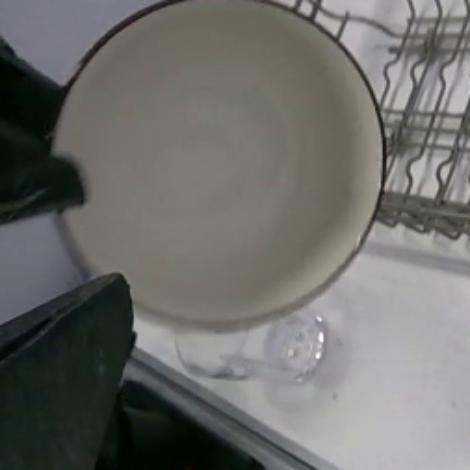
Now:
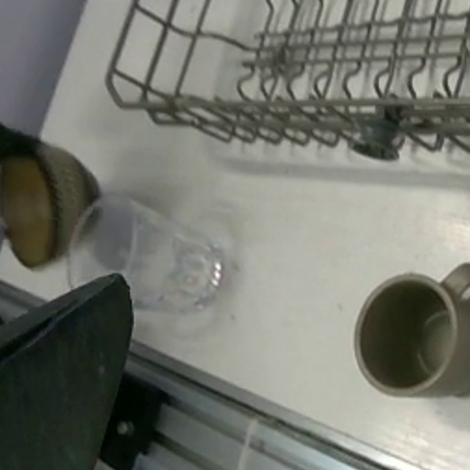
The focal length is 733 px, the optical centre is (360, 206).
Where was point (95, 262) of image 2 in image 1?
[196, 327]
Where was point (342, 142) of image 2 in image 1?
[464, 236]
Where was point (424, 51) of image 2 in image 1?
out of view
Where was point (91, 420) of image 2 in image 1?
on the gripper
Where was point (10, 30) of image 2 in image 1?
hidden
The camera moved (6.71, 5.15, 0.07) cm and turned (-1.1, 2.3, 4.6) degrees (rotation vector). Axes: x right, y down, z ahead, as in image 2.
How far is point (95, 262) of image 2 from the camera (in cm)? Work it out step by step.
Same point in image 1: (196, 327)
Lens distortion: small
With the camera's turn undone = (196, 327) rotated by (1.1, -2.3, -4.6) degrees = (175, 328)
Shift in x = 175 - 95 = 80 px
Pixels from centre = 175 - 360 = -185 px
Depth = (focal length · move right - pixels from centre · move ahead) / shift = (733 · 6.71 - (-185) · 0.07) / 80 = (4918.43 - (-12.95)) / 80 = 4931.38 / 80 = 61.6 cm
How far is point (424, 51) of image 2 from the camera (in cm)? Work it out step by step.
Same point in image 1: out of view, so can't triangulate
Depth ≈ 50.5 cm
